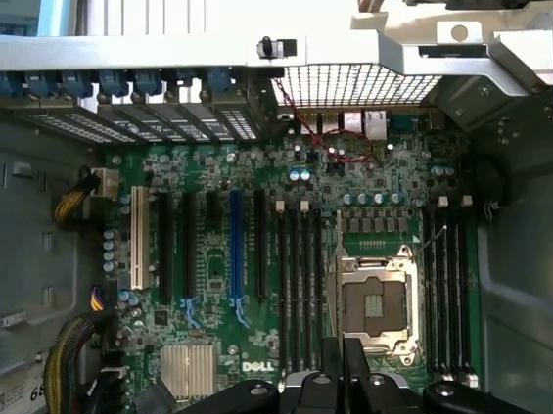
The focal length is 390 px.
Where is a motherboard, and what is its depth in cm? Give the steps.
Pixel: (251, 252)
Edges: (104, 269), (475, 246)
Span in pixels = √((475 - 104)² + (269 - 246)²) = 372 px
Physical span ≈ 32.1 cm
Depth = focal length · physical span / span in pixels = 390 · 32.1 / 372 = 33.7 cm
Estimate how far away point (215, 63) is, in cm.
18.9
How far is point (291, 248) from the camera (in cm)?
33.4
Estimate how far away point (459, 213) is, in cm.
33.5
